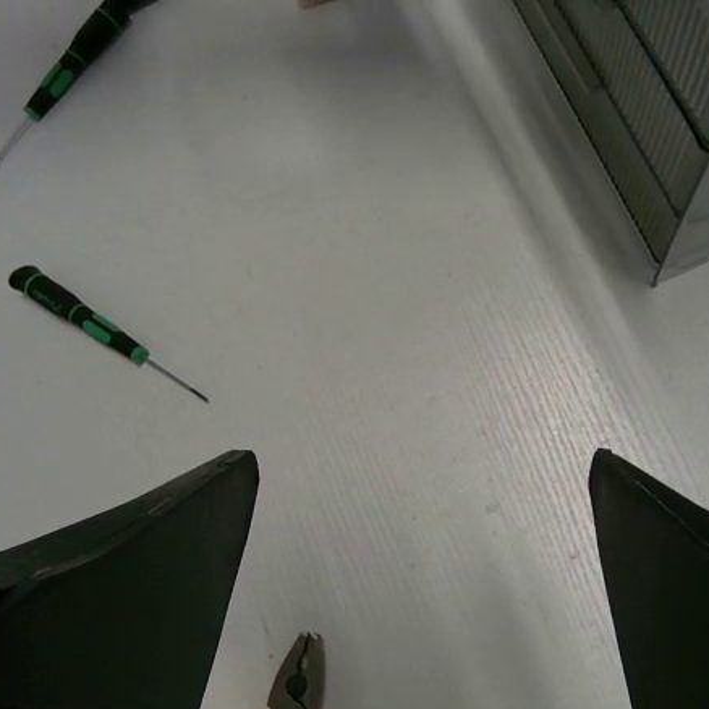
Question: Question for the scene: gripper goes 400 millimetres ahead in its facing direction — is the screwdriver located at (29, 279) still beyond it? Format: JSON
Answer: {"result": false}

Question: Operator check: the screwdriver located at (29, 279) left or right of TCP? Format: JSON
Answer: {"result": "left"}

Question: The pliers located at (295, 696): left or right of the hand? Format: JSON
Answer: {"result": "left"}

